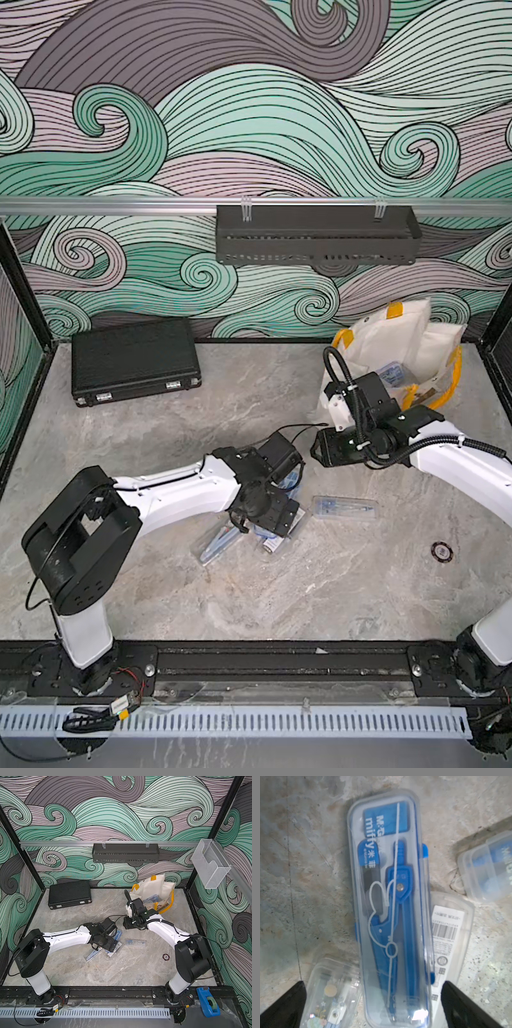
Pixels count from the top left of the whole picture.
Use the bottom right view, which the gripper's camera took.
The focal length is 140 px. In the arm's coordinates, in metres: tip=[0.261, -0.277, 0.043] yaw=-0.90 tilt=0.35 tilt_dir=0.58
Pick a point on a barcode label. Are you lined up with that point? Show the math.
Barcode label: pixel (447, 934)
Going straight down, the gripper lands at: (373, 977)
Offset right in the picture ≈ 0.057 m
Offset up in the picture ≈ 0.027 m
Picture right, in the arm's axes = (cos(yaw), sin(yaw)) = (cos(-0.90), sin(-0.90)) = (0.622, -0.783)
Picture up, in the arm's axes = (-sin(yaw), cos(yaw)) = (0.783, 0.622)
Move = offset right × picture right + offset up × picture up = 0.057 × (0.622, -0.783) + 0.027 × (0.783, 0.622) = (0.057, -0.028) m
Goal = tip + move = (0.261, -0.277) + (0.057, -0.028) = (0.318, -0.305) m
Length of the move = √(0.057² + (-0.028)²) = 0.064 m
Lined up (within 0.02 m)? 0.064 ≥ 0.02, so no
